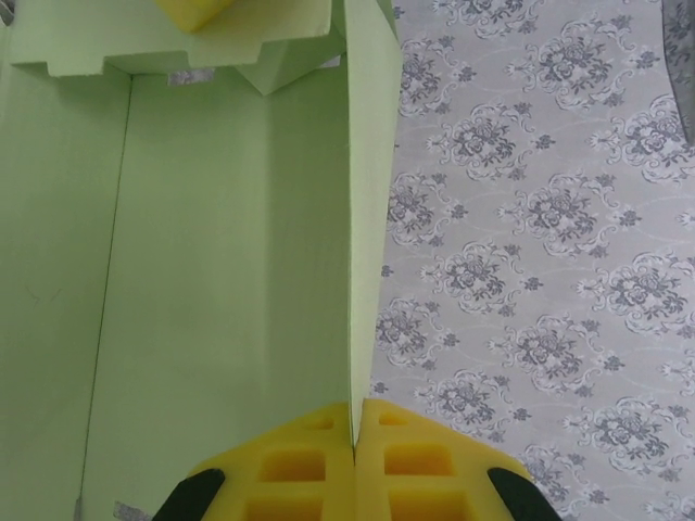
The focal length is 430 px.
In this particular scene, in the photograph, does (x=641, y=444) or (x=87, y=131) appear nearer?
(x=87, y=131)

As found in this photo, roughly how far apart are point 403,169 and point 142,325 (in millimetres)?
292

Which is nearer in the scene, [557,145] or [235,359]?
[235,359]

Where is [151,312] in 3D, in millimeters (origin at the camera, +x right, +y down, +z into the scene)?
(-65, 17, 140)

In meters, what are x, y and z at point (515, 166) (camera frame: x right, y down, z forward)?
(0.138, -0.079, 0.352)

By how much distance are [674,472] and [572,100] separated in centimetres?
30.4

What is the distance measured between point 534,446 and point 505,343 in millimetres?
94

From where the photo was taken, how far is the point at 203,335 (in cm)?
13.4

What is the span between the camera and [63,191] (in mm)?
127

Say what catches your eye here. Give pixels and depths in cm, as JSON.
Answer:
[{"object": "box floor", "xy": [217, 270], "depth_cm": 13.4}]

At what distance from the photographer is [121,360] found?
0.141 meters

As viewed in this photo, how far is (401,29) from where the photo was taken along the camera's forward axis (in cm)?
37.4

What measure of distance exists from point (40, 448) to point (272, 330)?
0.078 m

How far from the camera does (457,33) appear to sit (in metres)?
0.357

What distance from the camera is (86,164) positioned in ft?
0.434

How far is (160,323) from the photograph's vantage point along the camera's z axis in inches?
5.47

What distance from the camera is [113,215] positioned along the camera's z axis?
0.143m

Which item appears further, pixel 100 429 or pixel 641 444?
pixel 641 444
